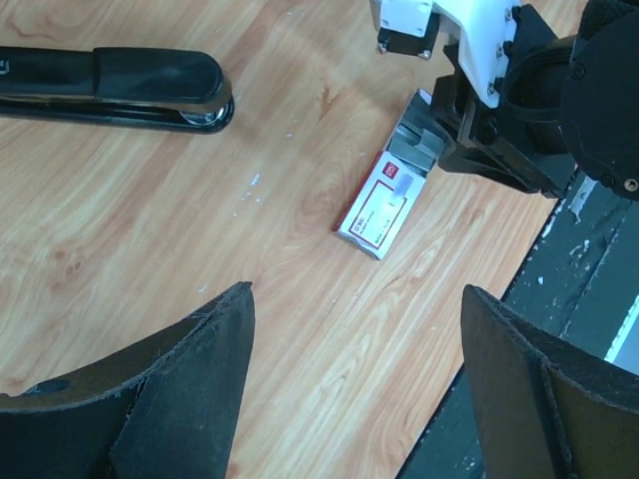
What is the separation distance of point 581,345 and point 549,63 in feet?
0.917

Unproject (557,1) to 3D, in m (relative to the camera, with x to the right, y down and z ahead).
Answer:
(0.197, -0.198, 0.392)

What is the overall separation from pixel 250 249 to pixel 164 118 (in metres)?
0.099

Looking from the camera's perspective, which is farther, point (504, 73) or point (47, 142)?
point (47, 142)

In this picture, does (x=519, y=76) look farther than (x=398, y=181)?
No

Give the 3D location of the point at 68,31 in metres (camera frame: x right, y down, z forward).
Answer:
(-0.148, -0.124, 0.304)

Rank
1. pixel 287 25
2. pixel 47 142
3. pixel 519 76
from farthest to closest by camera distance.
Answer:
pixel 287 25 → pixel 47 142 → pixel 519 76

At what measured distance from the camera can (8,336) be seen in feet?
0.992

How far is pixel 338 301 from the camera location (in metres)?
0.354

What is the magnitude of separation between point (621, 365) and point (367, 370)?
0.790 ft

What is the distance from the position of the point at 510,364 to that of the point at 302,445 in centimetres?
28.5

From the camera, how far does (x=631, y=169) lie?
0.141m

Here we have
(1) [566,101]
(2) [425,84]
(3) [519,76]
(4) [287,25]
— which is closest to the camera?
(1) [566,101]

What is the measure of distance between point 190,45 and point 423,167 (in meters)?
0.176

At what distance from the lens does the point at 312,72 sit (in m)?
0.342

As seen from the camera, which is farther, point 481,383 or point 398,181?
point 398,181

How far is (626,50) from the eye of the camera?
129mm

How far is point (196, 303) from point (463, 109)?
206 millimetres

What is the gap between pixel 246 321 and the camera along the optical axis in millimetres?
139

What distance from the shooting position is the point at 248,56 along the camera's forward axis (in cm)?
33.1

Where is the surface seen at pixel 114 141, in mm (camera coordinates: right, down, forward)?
(-124, -60, 313)

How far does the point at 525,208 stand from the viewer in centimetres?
39.2

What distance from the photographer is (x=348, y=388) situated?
358 millimetres
